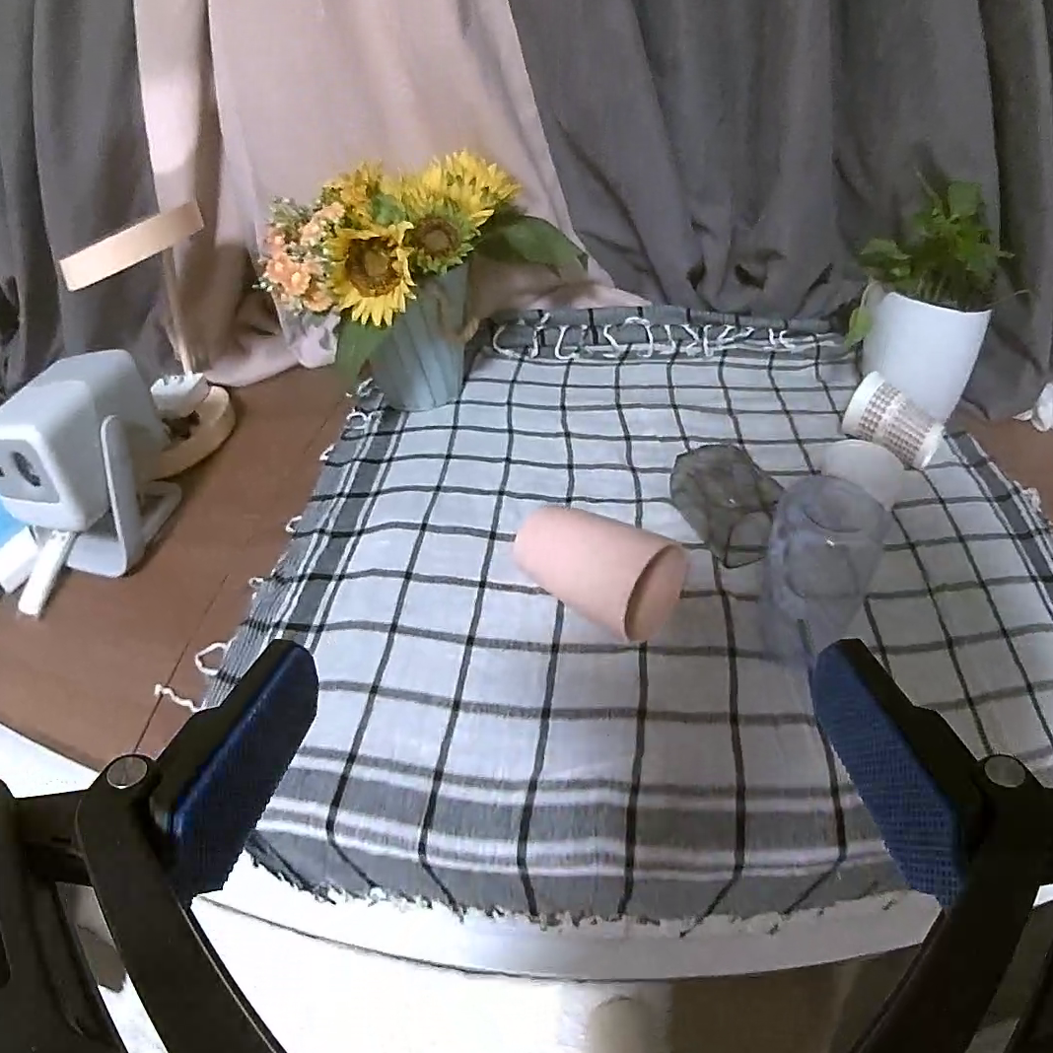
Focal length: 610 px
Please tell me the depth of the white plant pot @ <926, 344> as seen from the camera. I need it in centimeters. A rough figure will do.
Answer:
51 cm
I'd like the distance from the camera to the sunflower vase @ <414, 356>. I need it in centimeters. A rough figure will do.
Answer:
62 cm
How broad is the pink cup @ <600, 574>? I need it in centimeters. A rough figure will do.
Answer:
7 cm
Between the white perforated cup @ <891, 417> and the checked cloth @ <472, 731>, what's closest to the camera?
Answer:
the checked cloth
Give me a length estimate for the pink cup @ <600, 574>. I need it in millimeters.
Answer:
122 mm
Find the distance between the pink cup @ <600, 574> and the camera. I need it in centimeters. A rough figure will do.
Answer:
38 cm
